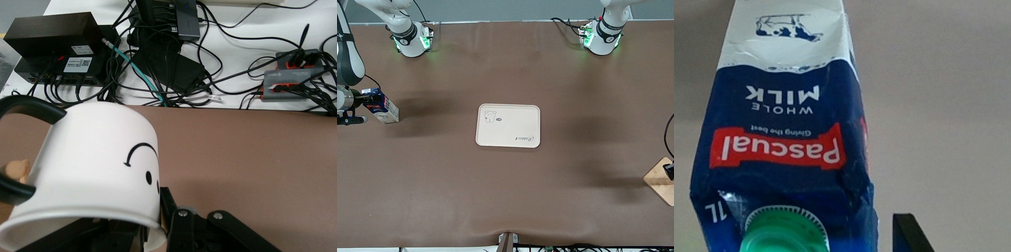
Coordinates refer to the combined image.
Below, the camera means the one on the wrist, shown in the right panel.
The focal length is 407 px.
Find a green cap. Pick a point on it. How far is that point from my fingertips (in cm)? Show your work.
Where the fingertips would meet: pixel (773, 221), depth ≈ 16.4 cm
Green cap: pixel (784, 246), depth ≈ 14.1 cm
Forward = object depth - fingertip depth = 14.1 - 16.4 = -2.3 cm
Right of the fingertips ≈ 0.5 cm
Down from the fingertips ≈ 0.1 cm
Total distance = √(forward² + right² + down²) = √((-2.3)² + 0.5² + 0.1²) = 2.4 cm
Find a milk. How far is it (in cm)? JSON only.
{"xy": [786, 178], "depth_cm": 14.9}
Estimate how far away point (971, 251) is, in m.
0.47
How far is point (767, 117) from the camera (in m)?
0.18
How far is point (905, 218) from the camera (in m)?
0.14
